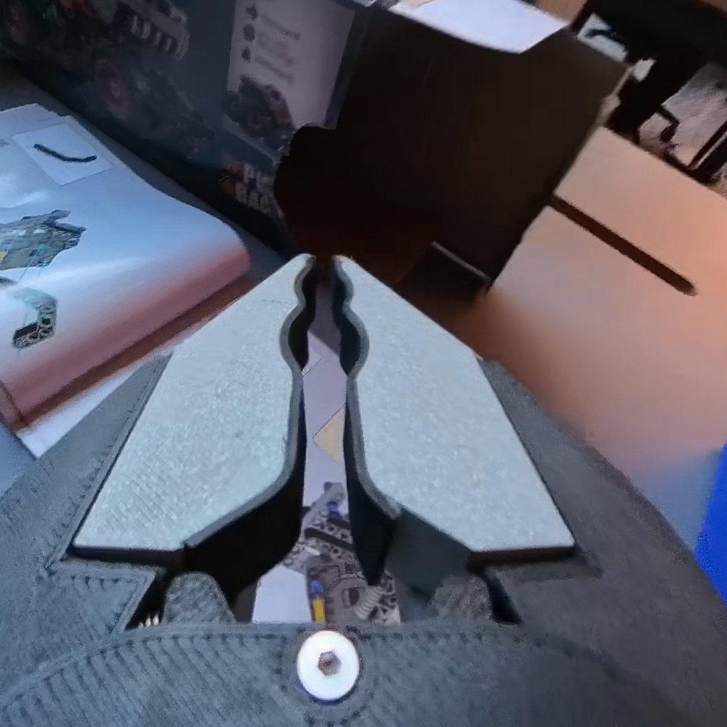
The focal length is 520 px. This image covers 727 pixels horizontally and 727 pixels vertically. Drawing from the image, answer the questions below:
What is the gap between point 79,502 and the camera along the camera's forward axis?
0.226ft

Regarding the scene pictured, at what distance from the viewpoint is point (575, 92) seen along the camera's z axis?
0.742ft

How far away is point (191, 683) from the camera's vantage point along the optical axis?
0.167 feet

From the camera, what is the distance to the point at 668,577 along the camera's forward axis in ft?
0.22

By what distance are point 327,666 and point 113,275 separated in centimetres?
20.7

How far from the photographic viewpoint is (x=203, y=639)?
5.4 cm

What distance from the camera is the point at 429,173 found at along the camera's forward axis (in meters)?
0.29

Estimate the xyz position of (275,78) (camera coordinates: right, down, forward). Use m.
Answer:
(-0.039, -0.126, 0.213)

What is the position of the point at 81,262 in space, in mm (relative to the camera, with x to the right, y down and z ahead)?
(-127, -46, 219)

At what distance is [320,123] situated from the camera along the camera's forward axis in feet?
0.71

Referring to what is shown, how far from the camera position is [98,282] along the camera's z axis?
0.21m

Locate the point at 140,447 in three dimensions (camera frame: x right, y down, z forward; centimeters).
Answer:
(-3.4, 1.2, 7.7)

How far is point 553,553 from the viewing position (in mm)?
69

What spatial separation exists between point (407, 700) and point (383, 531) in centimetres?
2.4

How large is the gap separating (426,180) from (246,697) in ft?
0.92
